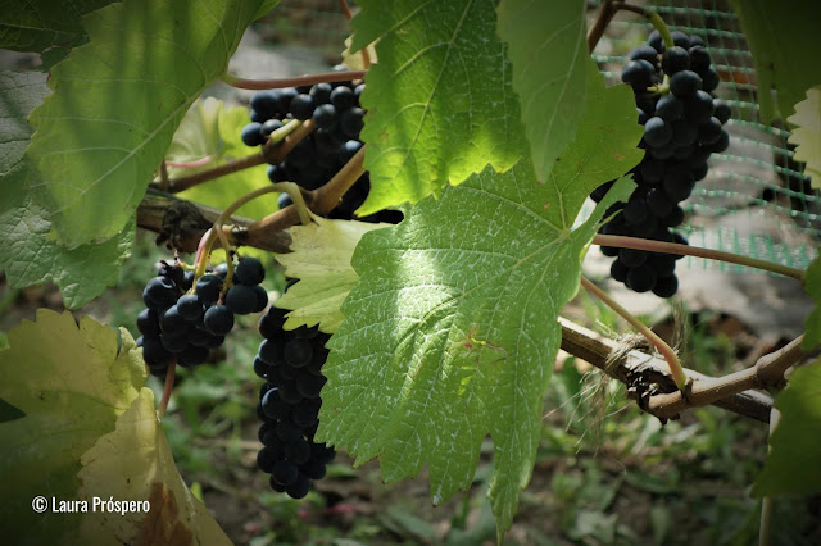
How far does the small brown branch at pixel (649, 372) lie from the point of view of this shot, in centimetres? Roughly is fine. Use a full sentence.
The depth of the small brown branch at pixel (649, 372) is 53 centimetres.
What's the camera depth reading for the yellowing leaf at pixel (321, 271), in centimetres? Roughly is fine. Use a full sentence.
The yellowing leaf at pixel (321, 271) sits 54 centimetres from the camera.
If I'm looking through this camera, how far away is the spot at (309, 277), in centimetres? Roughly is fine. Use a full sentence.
The spot at (309, 277) sits 54 centimetres from the camera.
